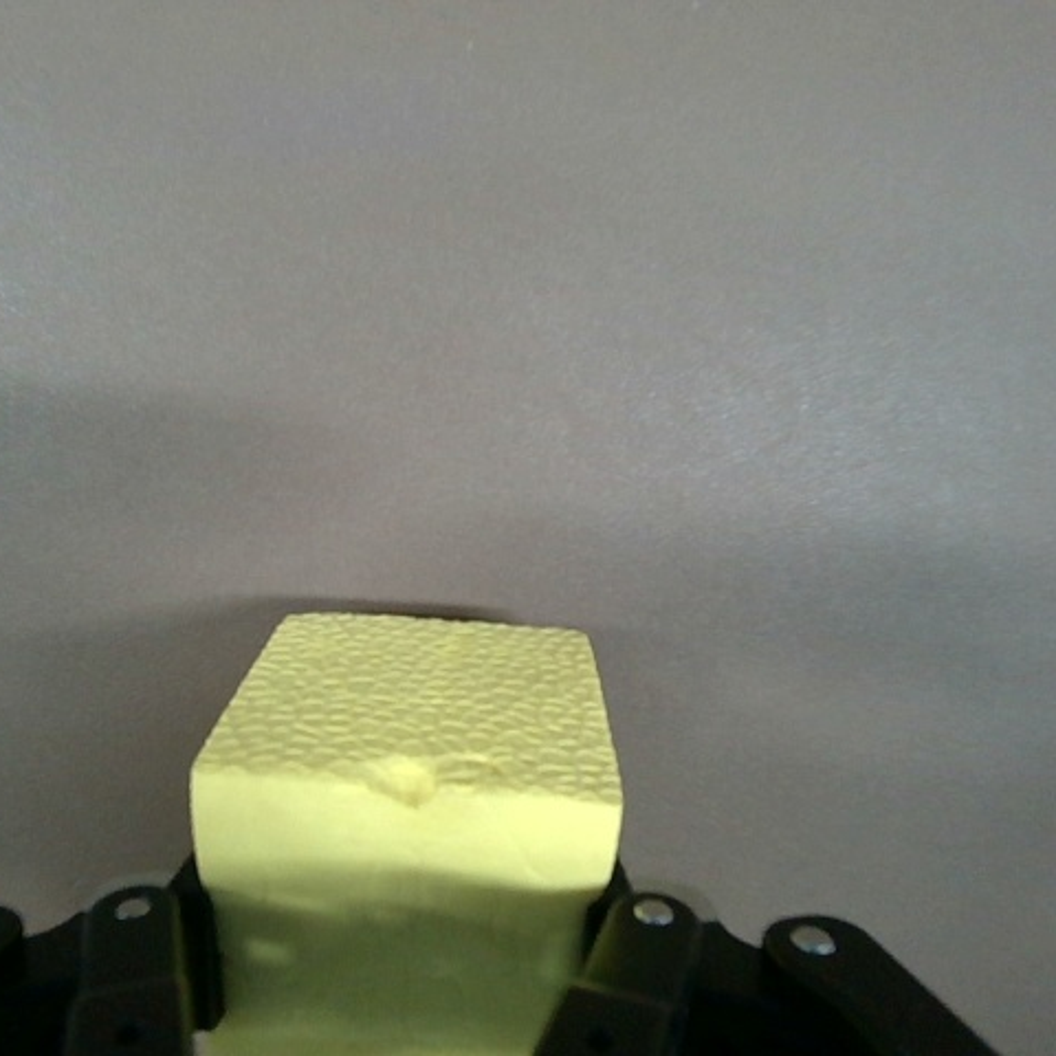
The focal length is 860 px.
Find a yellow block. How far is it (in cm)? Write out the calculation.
Location: (410, 801)
Edges: (194, 834), (617, 834)
Apparent size = 617 - 194 = 423 px
Real size ≈ 5.9 cm
Depth = focal length * real size / apparent size = 860 * 5.9 / 423 = 12.0 cm
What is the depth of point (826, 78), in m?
0.185
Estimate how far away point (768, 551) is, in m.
0.197
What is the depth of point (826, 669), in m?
0.203
